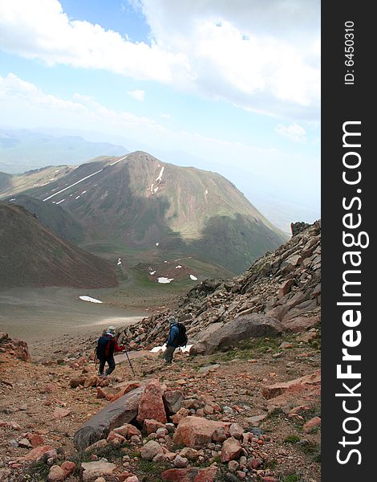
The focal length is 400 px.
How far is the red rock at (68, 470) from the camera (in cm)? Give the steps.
Edges: (65, 460), (71, 475)
Real span ~ 24.8 cm
Span in pixels = sqrt((71 - 65)**2 + (475 - 460)**2) = 16 px
Distance = focal length * real span / span in pixels = 400 * 24.8 / 16 = 620.0 cm
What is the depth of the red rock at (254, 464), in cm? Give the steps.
Edges: (246, 463), (263, 463)
Real span ~ 25.5 cm
Span in pixels = 263 - 246 = 17 px
Distance = focal length * real span / span in pixels = 400 * 25.5 / 17 = 600.0 cm
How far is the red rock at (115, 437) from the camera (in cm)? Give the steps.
Edges: (106, 439), (126, 439)
Real span ~ 35.4 cm
Span in pixels = 126 - 106 = 20 px
Distance = focal length * real span / span in pixels = 400 * 35.4 / 20 = 708.0 cm
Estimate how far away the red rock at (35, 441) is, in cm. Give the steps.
Edges: (28, 440), (44, 440)
Real span ~ 30.5 cm
Span in pixels = 44 - 28 = 16 px
Distance = focal length * real span / span in pixels = 400 * 30.5 / 16 = 762.5 cm
